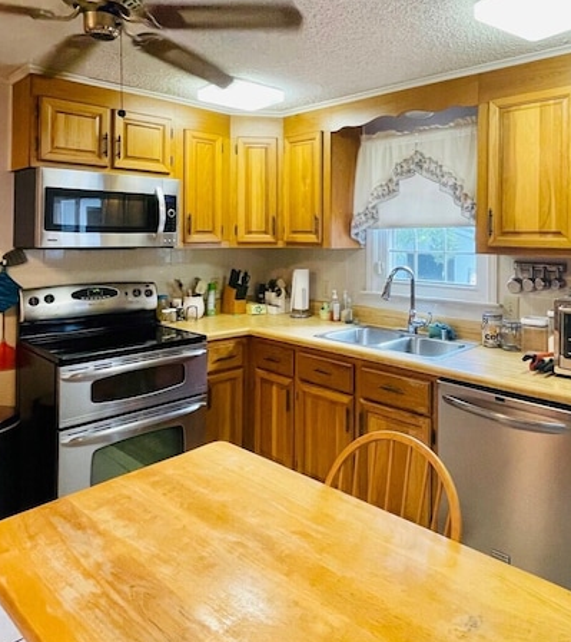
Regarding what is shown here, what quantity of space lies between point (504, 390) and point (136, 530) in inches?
59.2

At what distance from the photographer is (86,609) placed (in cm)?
102

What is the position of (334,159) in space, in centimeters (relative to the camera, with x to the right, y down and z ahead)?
(29, -94, 344)

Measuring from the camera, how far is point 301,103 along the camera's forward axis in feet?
11.3

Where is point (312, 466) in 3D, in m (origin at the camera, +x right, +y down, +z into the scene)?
(0.15, 0.79, 3.13)

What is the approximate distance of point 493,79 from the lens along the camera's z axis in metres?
2.57

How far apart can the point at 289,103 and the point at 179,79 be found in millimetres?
675

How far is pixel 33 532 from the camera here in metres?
1.30

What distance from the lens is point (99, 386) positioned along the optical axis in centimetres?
283

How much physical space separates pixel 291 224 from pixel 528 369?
1789 millimetres

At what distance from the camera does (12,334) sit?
3.26 meters

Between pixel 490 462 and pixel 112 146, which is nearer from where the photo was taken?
pixel 490 462

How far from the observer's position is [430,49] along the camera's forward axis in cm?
245

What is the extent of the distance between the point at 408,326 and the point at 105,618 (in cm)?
257

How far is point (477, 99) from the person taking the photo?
2634 mm

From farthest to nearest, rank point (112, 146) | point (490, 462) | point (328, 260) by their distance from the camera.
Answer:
point (328, 260)
point (112, 146)
point (490, 462)

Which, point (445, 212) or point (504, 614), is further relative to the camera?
point (445, 212)

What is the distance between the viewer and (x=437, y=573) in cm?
109

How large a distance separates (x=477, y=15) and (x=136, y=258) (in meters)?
2.41

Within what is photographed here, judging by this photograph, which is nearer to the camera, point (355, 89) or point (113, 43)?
point (113, 43)

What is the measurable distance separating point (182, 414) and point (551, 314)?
76.3 inches

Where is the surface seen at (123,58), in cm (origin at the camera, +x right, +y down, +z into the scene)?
(-71, -117, 275)

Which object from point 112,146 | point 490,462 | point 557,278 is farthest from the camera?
point 112,146
